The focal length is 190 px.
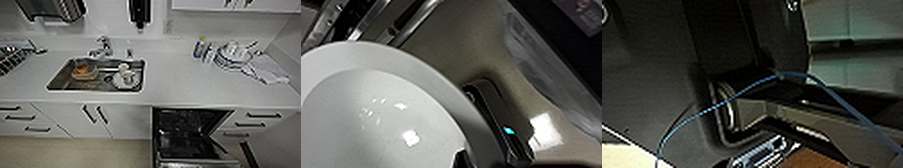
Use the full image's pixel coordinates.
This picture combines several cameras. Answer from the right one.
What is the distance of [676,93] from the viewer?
429 mm

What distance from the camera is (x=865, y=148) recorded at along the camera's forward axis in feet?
0.691

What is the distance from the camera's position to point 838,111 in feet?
0.805

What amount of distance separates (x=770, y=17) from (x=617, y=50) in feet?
1.366

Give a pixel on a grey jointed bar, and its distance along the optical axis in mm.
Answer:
(828,127), 244 mm

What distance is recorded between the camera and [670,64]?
0.426m

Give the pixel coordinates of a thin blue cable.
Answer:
(834, 95)

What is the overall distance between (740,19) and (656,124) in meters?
0.368

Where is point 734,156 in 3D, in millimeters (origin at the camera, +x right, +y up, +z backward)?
(-49, -196, -498)

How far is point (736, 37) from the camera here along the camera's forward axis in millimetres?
557

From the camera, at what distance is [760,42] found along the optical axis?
1.867 ft

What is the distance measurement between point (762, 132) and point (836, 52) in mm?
630

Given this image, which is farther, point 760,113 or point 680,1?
point 680,1

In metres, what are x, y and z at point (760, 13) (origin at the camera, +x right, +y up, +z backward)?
(0.026, 0.216, -0.573)

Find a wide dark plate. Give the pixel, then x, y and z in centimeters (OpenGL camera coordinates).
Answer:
[650, 85], at (-21.9, -0.2, -40.7)

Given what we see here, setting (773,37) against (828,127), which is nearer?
(828,127)

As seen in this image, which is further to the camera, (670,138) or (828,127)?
(670,138)

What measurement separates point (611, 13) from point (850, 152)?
0.479 meters

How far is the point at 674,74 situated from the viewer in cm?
42.9

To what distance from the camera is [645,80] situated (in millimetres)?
404
